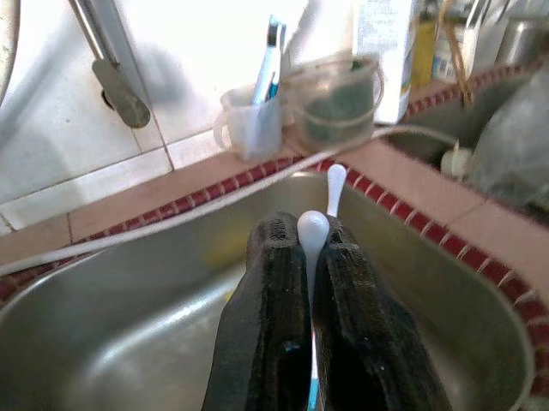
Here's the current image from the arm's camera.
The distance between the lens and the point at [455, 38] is 0.52 m.
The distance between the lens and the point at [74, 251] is 0.35 m.
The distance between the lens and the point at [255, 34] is 0.42 m.
